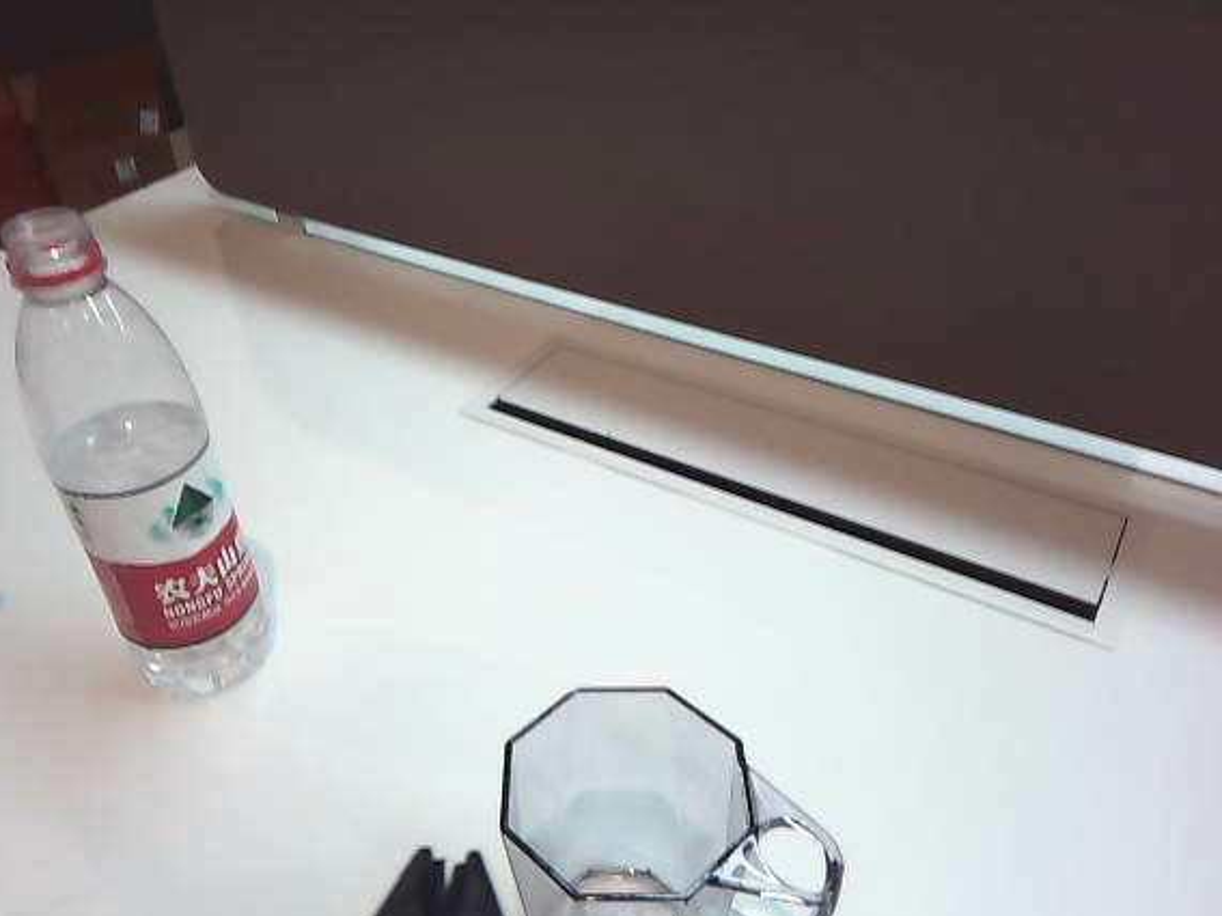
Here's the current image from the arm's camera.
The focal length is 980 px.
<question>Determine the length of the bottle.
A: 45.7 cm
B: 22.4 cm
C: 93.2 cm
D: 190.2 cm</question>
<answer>B</answer>
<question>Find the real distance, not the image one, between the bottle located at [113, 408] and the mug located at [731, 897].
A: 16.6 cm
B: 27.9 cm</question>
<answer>B</answer>
